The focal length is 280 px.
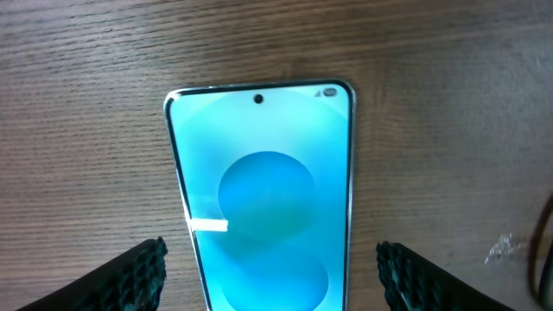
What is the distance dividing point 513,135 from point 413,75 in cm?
5.4

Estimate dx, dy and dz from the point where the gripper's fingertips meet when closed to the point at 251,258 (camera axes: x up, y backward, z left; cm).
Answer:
(-1.4, -3.6, 1.1)

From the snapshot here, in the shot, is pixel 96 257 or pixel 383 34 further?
pixel 96 257

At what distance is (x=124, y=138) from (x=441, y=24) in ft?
0.432

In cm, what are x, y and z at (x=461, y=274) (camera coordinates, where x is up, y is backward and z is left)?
(-6.2, -14.6, -9.7)

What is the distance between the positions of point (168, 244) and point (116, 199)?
0.032m

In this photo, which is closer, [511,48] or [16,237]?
[511,48]

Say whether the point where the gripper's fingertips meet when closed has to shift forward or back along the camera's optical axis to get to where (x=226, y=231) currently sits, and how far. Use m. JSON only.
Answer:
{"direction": "forward", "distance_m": 0.031}

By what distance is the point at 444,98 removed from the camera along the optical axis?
0.371 ft

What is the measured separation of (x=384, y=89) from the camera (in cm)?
11.1

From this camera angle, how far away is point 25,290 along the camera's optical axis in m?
0.142

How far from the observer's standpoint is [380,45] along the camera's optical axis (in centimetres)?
10.5

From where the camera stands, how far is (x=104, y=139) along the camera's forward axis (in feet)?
0.378

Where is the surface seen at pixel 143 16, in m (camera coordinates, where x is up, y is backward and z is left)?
(0.050, -0.100, 0.048)

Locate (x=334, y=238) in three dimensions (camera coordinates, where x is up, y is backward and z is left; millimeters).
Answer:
(-38, -129, -27)

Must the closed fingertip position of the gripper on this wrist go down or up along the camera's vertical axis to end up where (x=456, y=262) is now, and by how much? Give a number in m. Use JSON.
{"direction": "down", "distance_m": 0.021}

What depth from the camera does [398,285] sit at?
90 mm

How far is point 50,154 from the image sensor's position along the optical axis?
0.117 meters

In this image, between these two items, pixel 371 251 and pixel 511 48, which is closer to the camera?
pixel 511 48

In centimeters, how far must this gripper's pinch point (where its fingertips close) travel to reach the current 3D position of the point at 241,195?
3.3

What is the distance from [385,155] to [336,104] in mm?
35

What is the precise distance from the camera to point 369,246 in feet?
0.452

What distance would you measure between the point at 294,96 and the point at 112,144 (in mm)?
78

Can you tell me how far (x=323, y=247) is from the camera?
0.428 ft

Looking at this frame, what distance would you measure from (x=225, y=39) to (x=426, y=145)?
3.69 inches
